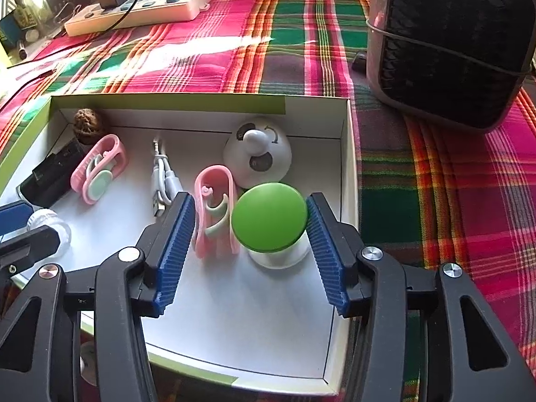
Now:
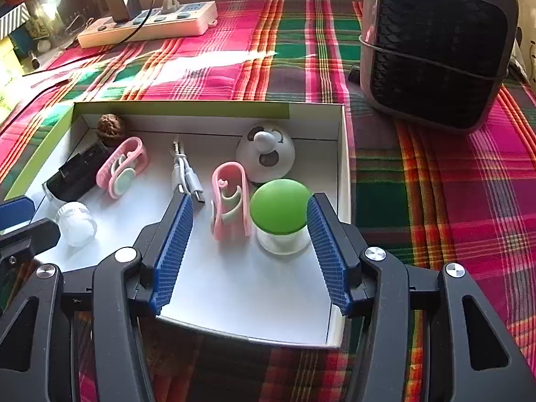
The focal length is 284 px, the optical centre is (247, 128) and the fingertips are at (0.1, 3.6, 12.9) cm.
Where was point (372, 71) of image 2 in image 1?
[381, 60]
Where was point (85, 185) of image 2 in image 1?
[60, 188]
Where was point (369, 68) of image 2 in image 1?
[377, 56]
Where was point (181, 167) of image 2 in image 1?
[161, 170]
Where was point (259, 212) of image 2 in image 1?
[249, 224]
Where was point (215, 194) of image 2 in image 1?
[197, 203]
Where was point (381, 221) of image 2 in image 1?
[391, 234]
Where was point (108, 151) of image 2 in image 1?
[84, 150]
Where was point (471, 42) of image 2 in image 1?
[494, 30]
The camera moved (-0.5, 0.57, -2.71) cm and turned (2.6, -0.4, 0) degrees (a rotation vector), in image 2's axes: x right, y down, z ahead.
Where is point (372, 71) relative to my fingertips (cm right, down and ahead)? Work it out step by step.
Match in image 1: (381, 60)
Lens distortion: too large to triangulate
Estimated depth ≈ 19.3 cm
Right of the camera ≈ 9.3 cm
Down from the camera ≈ -4.2 cm
From the fingertips = (right, down, depth) - fingertips = (9.3, -4.2, 19.3) - (0.1, 3.6, 12.9) = (9.2, -7.8, 6.4) cm
Would the fingertips close on that exact spot? no
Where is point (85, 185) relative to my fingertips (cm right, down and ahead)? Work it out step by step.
Match in image 1: (60, 188)
Lens distortion: too large to triangulate
Estimated depth ≈ 19.5 cm
Right of the camera ≈ -12.7 cm
Down from the camera ≈ 4.5 cm
From the fingertips = (right, down, depth) - fingertips = (-12.7, 4.5, 19.5) - (0.1, 3.6, 12.9) = (-12.8, 0.9, 6.6) cm
Would the fingertips close on that exact spot? no
